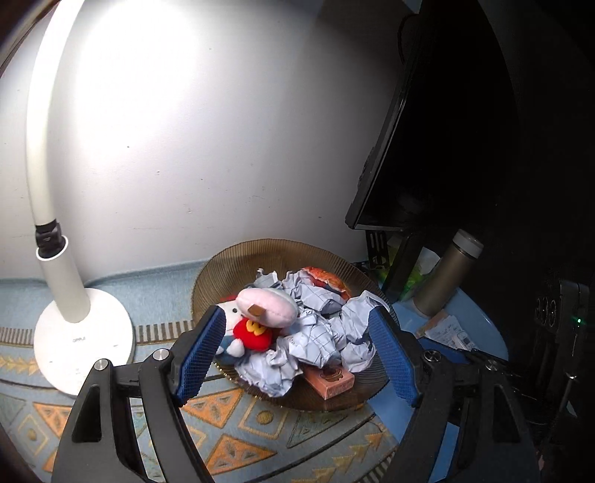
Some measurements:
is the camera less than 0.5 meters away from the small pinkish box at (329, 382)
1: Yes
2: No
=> 1
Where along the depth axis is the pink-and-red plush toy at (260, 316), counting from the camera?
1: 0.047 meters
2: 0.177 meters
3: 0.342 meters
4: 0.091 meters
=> 2
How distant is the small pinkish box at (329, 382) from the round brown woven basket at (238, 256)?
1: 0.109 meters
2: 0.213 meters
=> 2
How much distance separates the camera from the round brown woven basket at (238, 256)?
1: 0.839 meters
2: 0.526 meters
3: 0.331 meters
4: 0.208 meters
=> 3
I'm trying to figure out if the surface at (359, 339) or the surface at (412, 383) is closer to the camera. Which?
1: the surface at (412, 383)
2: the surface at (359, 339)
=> 1
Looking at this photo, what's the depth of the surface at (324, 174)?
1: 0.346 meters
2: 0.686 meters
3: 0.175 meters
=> 1
